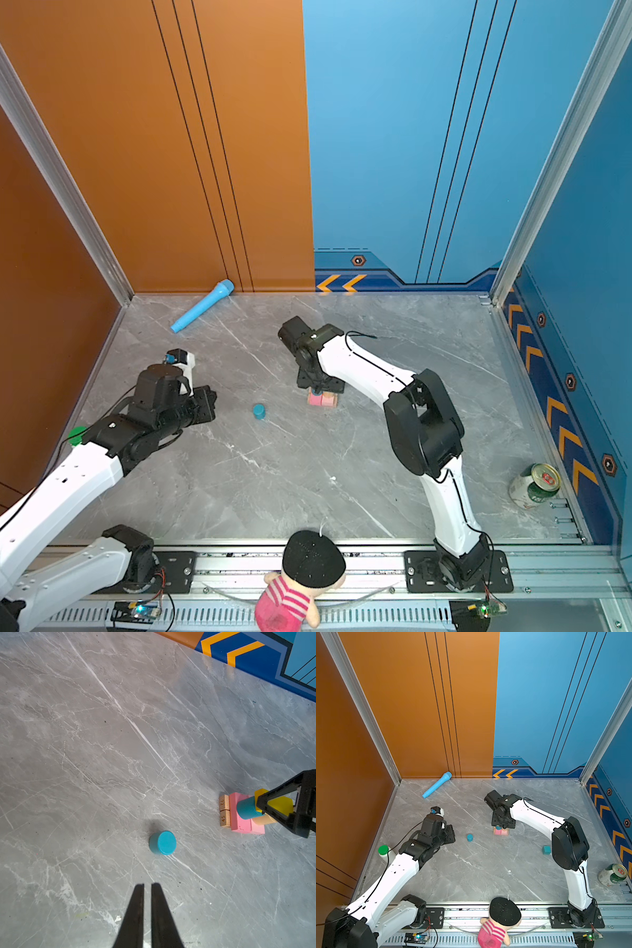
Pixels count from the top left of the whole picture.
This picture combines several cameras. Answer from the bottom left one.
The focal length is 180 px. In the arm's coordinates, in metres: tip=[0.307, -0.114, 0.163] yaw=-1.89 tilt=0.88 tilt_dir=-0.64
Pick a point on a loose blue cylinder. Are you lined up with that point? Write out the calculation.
Loose blue cylinder: at (162, 842)
Spot straight below the gripper: (102, 877)
Error right in the picture ≈ 0.068 m
Error up in the picture ≈ 0.037 m
Picture right, in the arm's axes = (cos(yaw), sin(yaw)) = (cos(-1.89), sin(-1.89)) = (-0.314, -0.949)
Picture up, in the arm's axes = (-sin(yaw), cos(yaw)) = (0.949, -0.314)
Move = error right * picture right + error up * picture up = 0.068 * (-0.314, -0.949) + 0.037 * (0.949, -0.314) = (0.014, -0.076) m
New position = tip + move = (0.307, -0.114) + (0.014, -0.076) = (0.321, -0.190) m
Distance to move = sqrt(0.014^2 + (-0.076)^2) = 0.077 m
Lined up (within 0.02 m)? 0.077 >= 0.02, so no
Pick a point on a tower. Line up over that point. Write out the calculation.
Tower: at (244, 821)
Spot straight below the gripper: (102, 877)
Error right in the picture ≈ 0.215 m
Error up in the picture ≈ 0.072 m
Picture right, in the arm's axes = (cos(yaw), sin(yaw)) = (cos(-1.89), sin(-1.89)) = (-0.314, -0.949)
Picture up, in the arm's axes = (-sin(yaw), cos(yaw)) = (0.949, -0.314)
Move = error right * picture right + error up * picture up = 0.215 * (-0.314, -0.949) + 0.072 * (0.949, -0.314) = (0.001, -0.227) m
New position = tip + move = (0.307, -0.114) + (0.001, -0.227) = (0.308, -0.341) m
Distance to move = sqrt(0.001^2 + (-0.227)^2) = 0.227 m
Lined up already (within 0.02 m)? 0.227 >= 0.02, so no
